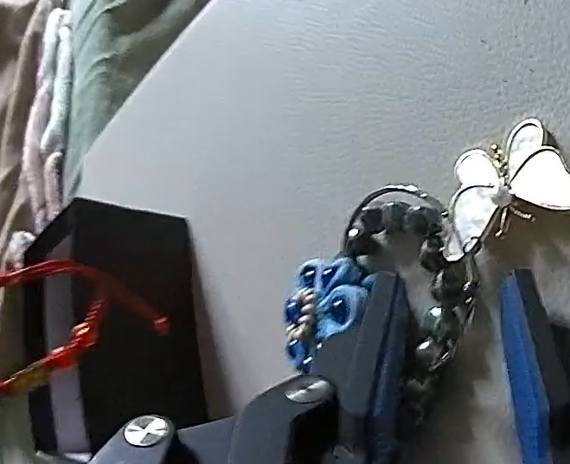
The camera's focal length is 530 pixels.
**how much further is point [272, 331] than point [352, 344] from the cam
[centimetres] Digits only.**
9.3

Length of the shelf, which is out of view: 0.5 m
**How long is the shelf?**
The shelf is 0.5 m long.

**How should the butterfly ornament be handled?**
Hold it gently by its sturdier parts, without bending the thin metal details or scratching the wings.

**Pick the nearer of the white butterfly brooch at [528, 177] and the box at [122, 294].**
white butterfly brooch

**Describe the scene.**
A gripper reaches over a grey surface holding a string of dark shiny beads, a blue flower-like ornament and a white butterfly ornament with gold-coloured edges. A black box and a red cord are on the left. Some fabric is visible in the upper left corner.

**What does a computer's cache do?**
It keeps frequently used data close at hand so it can be accessed faster.

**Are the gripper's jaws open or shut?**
The gripper's jaws are open.

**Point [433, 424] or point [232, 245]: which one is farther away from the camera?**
point [232, 245]

